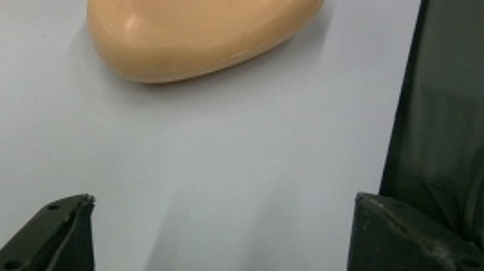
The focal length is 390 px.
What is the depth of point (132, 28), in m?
0.142
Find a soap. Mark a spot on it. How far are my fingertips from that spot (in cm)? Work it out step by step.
Where the fingertips would meet: at (225, 216), depth: about 11.4 cm
Soap: at (206, 20), depth: about 14.1 cm
Ahead = object depth - fingertip depth = 14.1 - 11.4 = 2.7 cm
Right of the fingertips: about -0.4 cm
Down from the fingertips: about -6.8 cm
Straight-line distance = sqrt(ahead^2 + right^2 + down^2) = sqrt(2.7^2 + (-0.4)^2 + (-6.8)^2) = 7.3 cm
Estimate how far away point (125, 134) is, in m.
0.153
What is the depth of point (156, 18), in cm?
14.2
